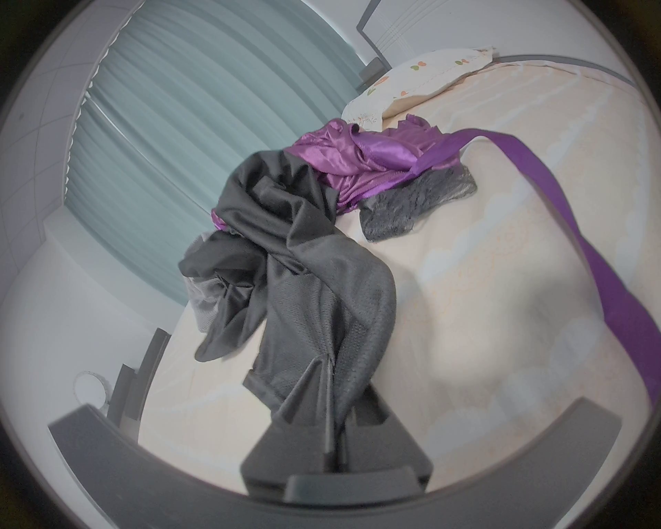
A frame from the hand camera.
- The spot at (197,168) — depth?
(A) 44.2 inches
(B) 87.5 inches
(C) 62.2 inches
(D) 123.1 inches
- (A)
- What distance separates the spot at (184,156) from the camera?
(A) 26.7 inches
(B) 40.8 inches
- (B)
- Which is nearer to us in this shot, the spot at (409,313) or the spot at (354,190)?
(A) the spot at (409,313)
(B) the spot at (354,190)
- (A)
